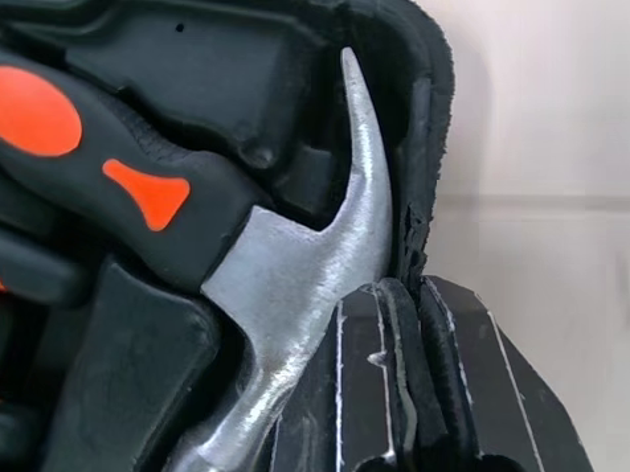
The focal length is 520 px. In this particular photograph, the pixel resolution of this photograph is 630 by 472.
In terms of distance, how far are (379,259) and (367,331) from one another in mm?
28

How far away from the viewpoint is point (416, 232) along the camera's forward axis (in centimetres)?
9.9

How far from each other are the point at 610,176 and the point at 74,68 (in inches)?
5.14

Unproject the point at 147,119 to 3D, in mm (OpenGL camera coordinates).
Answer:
(-39, 27, -125)

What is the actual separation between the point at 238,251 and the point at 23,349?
6.3cm

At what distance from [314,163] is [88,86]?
56 millimetres

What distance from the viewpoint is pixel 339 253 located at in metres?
0.099

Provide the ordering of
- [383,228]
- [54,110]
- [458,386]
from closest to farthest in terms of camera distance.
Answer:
[458,386] < [383,228] < [54,110]

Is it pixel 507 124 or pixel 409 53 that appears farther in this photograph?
pixel 507 124

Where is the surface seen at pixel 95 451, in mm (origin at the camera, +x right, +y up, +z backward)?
(-46, -45, -111)

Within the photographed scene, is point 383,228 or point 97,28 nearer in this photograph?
point 383,228

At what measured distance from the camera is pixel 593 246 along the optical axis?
0.118 meters

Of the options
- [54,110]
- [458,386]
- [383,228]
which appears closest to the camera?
[458,386]

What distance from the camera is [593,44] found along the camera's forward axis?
0.420 feet

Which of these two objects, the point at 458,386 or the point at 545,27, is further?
the point at 545,27

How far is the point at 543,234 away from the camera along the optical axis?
0.395 ft

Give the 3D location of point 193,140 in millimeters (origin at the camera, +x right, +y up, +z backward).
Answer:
(-27, 21, -121)

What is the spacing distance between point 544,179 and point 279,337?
74 mm

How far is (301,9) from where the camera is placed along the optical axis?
0.111 metres

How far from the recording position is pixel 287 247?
10.3cm

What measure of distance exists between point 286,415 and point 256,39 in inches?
3.33

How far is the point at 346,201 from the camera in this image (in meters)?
0.102

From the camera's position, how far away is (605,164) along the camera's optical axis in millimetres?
121
